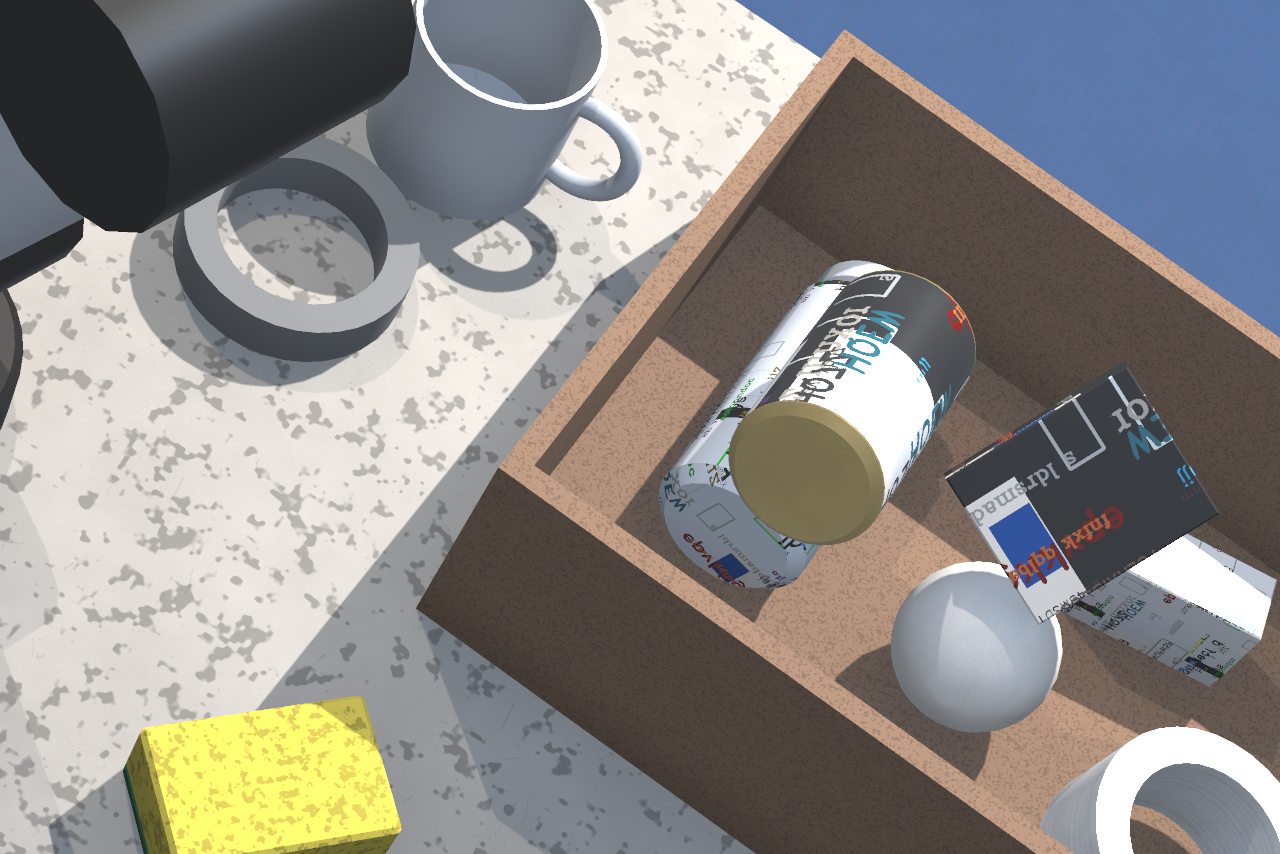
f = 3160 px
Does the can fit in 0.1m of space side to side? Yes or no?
yes
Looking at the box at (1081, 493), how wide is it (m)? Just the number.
0.09
